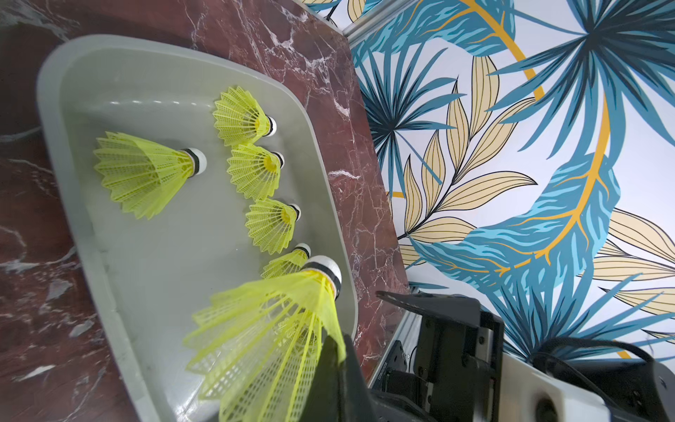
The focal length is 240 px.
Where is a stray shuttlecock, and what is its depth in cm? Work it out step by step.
Position in the image: (272, 217)
Opposite edges: (260, 248), (278, 201)
Size in pixels = √((278 - 260)² + (248 - 201)²) = 50 px
True size ≈ 6.2 cm
Distance = focal length · true size / size in pixels = 240 · 6.2 / 50 = 29.8 cm
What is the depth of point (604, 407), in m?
0.11
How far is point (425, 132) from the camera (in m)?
0.64
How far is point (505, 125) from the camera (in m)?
0.54
